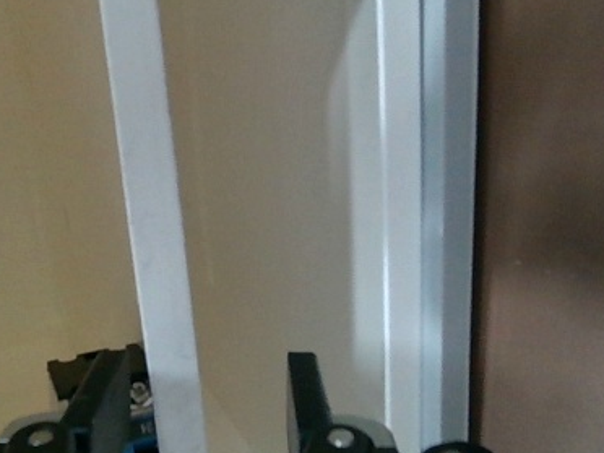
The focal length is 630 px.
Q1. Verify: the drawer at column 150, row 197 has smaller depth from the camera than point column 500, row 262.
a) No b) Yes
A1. b

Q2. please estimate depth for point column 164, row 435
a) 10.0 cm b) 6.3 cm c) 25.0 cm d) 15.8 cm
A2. d

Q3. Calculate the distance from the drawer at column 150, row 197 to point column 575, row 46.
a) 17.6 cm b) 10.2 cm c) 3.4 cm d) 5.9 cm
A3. b

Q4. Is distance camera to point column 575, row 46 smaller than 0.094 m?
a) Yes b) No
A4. b

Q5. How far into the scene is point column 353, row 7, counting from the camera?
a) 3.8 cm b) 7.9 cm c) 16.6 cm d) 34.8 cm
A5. c

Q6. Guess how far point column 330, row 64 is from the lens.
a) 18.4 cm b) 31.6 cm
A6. a

